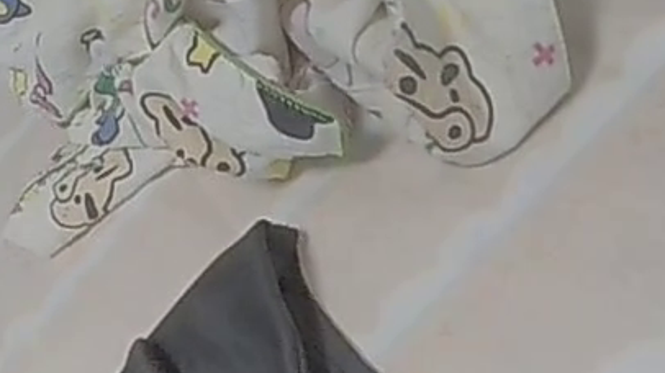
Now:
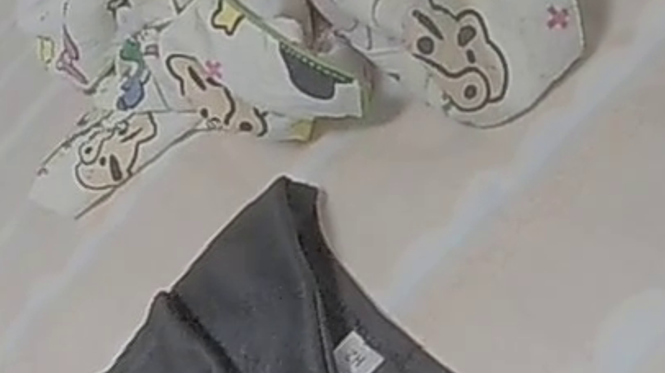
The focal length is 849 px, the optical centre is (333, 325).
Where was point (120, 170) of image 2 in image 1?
[95, 209]
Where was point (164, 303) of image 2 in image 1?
[143, 350]
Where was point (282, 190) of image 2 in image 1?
[262, 234]
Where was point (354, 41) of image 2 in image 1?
[334, 78]
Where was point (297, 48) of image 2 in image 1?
[274, 86]
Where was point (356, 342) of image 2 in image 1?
out of view
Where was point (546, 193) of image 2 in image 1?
[533, 237]
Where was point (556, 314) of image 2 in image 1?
[545, 365]
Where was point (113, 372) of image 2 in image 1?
out of view
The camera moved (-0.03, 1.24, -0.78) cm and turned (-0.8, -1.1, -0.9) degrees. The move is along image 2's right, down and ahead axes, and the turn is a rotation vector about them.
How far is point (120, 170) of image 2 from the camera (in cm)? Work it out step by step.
Same point in image 1: (95, 209)
Lens distortion: small
With the camera's turn undone = (95, 209) rotated by (0.8, 1.1, 0.9) degrees = (114, 194)
Parallax in y = 194 - 170 = 24 px
Pixels from centre = 194 - 325 = -131 px
Depth = (focal length * move down - pixels from centre * move ahead) / parallax = (849 * 1.24 - (-131) * (-0.78)) / 24 = (1052.76 - 102.18) / 24 = 950.58 / 24 = 39.6 cm
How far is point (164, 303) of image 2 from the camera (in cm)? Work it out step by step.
Same point in image 1: (143, 350)
Lens distortion: small
With the camera's turn undone = (143, 350) rotated by (0.8, 1.1, 0.9) degrees = (160, 335)
Parallax in y = 335 - 303 = 32 px
Pixels from centre = 335 - 325 = 10 px
Depth = (focal length * move down - pixels from centre * move ahead) / parallax = (849 * 1.24 - 10 * (-0.78)) / 32 = (1052.76 - (-7.8)) / 32 = 1060.56 / 32 = 33.1 cm
